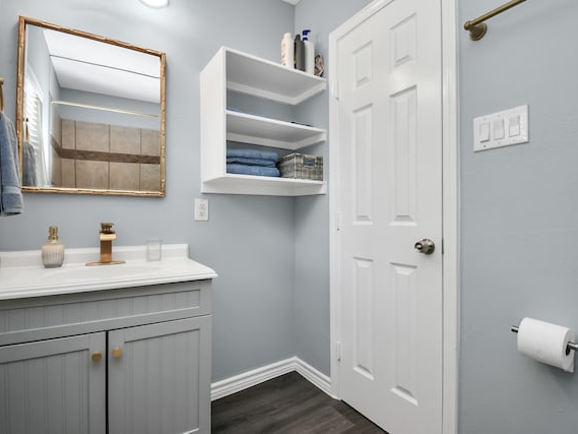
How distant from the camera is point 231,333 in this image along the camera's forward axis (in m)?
2.01

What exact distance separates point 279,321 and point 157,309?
1090 millimetres

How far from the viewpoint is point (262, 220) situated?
2132mm

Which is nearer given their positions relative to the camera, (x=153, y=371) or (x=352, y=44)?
(x=153, y=371)

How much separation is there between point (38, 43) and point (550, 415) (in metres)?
2.54

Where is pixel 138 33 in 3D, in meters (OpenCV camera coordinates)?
(-0.82, -1.00, 1.73)

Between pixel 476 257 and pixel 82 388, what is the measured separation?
1553mm

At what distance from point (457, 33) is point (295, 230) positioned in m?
1.44

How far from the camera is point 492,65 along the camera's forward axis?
118cm

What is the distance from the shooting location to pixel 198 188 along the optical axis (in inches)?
74.8

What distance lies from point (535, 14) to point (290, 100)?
1441mm

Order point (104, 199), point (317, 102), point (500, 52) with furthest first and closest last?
point (317, 102) → point (104, 199) → point (500, 52)

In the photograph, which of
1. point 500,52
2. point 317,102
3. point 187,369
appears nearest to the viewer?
point 500,52

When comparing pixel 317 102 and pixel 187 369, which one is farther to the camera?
pixel 317 102

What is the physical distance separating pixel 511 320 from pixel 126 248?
175 centimetres

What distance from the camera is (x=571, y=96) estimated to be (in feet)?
3.21

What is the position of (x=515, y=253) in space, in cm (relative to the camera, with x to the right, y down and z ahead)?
(79, 13, 112)

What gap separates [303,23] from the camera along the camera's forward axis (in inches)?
86.3

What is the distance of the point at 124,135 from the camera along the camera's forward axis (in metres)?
1.70

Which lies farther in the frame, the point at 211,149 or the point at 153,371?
the point at 211,149

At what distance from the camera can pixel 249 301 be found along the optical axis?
2089 millimetres

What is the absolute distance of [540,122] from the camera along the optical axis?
105cm

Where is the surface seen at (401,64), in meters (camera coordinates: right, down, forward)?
(0.52, -0.71, 1.49)
